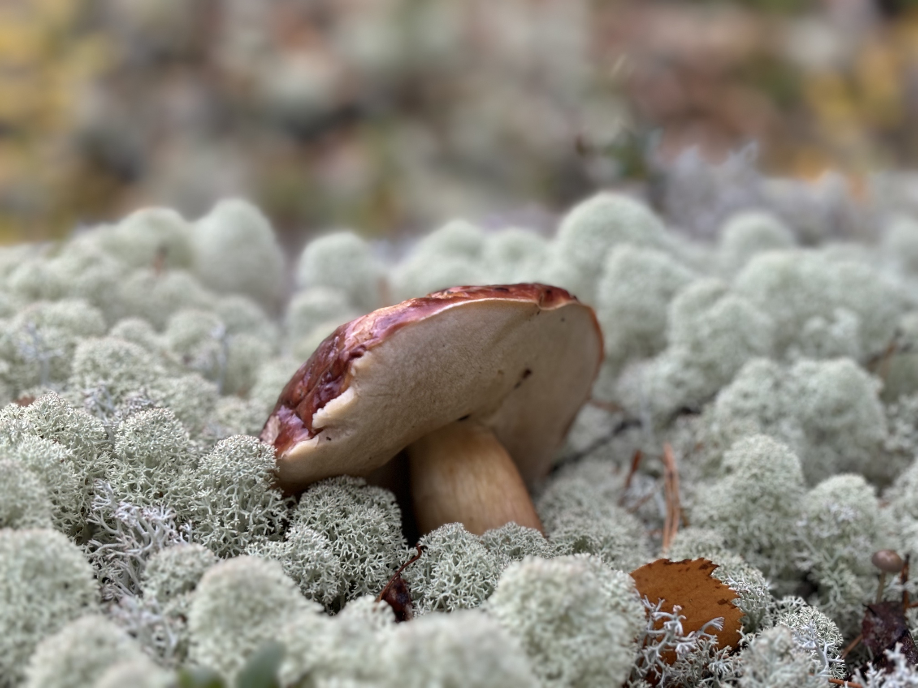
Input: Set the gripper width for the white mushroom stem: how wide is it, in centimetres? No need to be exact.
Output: 4 centimetres
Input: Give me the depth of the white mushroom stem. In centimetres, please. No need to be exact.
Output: 41 centimetres
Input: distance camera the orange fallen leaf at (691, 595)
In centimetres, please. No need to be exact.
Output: 36 centimetres
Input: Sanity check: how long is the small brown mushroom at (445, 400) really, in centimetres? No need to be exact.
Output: 11 centimetres
